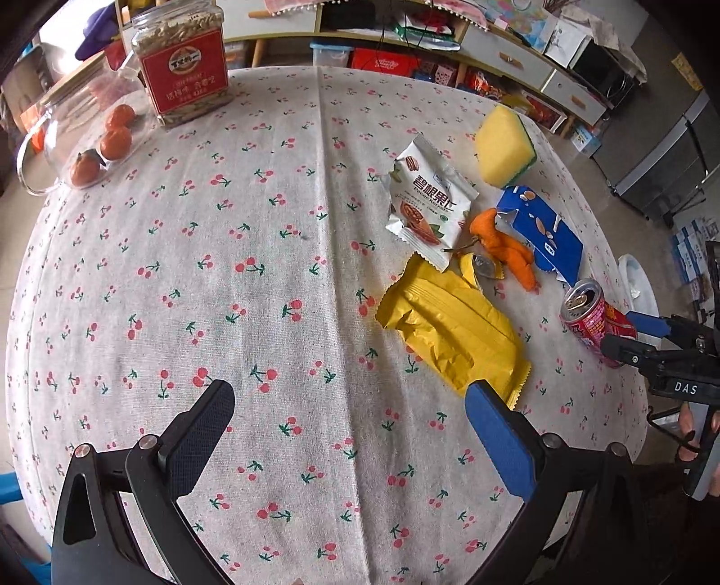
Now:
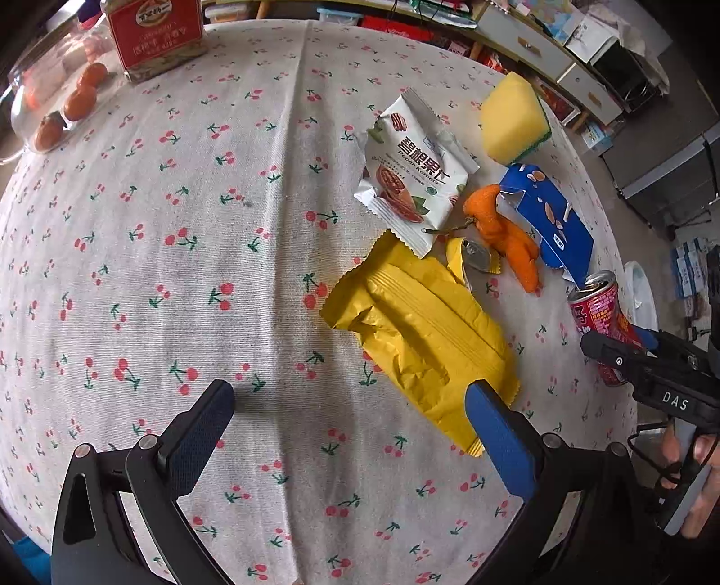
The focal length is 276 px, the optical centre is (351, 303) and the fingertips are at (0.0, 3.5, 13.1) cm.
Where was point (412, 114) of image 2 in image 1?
[422, 156]
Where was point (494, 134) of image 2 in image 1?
[489, 163]
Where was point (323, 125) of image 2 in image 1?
[351, 169]
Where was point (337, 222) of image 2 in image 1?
[375, 249]
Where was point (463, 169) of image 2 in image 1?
[466, 198]
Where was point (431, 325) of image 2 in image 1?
[455, 321]
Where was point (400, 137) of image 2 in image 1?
[414, 175]
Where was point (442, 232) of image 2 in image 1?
[455, 250]
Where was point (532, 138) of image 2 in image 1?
[521, 164]
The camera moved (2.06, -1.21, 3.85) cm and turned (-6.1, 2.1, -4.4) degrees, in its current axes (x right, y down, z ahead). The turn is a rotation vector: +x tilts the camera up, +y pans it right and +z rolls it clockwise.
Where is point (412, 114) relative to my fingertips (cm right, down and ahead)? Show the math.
In image 1: (422, 156)
Lens distortion: too large to triangulate
Depth by eye: about 14.1 cm
Right of the camera: about 3.8 cm
Down from the camera: about -11.8 cm
From the fingertips = (right, down, depth) - fingertips = (3.8, -11.8, 14.1) - (0.0, 3.5, 13.1) = (3.8, -15.3, 1.0) cm
Would the fingertips close on that exact spot? no
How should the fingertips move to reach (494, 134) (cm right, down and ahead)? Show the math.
In image 1: (489, 163)
Lens distortion: too large to triangulate
Depth by eye: about 17.1 cm
Right of the camera: about 11.6 cm
Down from the camera: about -13.7 cm
From the fingertips = (right, down, depth) - fingertips = (11.6, -13.7, 17.1) - (0.0, 3.5, 13.1) = (11.6, -17.2, 4.0) cm
Would the fingertips close on that exact spot? no
